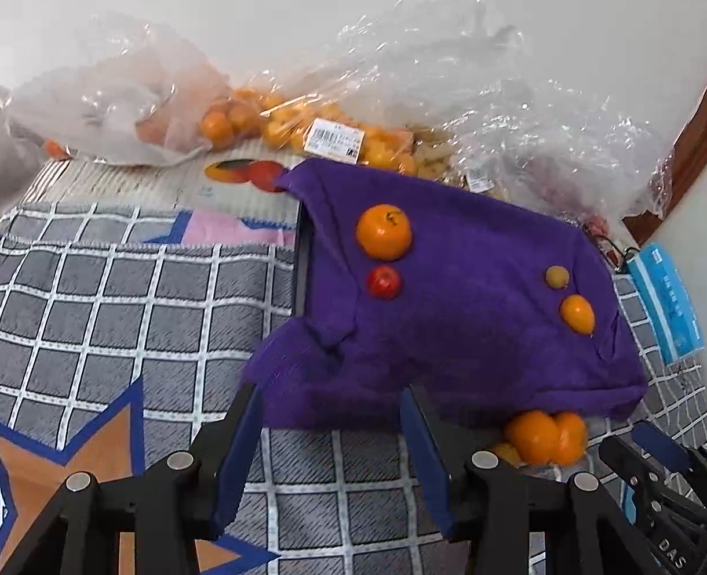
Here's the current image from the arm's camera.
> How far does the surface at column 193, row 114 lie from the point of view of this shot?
251 millimeters
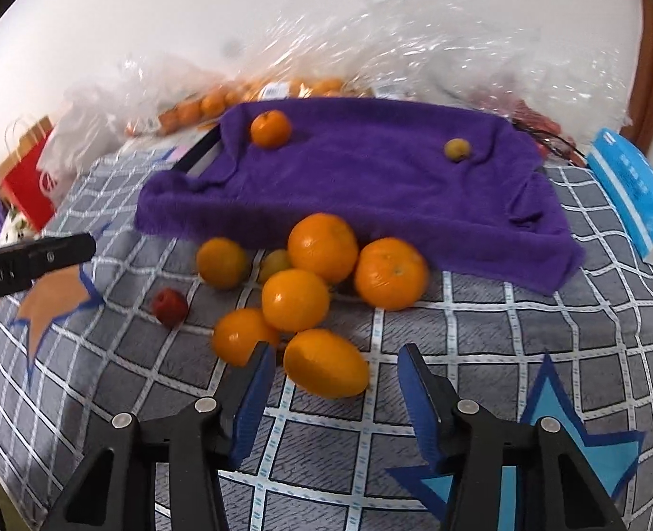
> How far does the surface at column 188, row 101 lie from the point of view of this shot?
370 millimeters
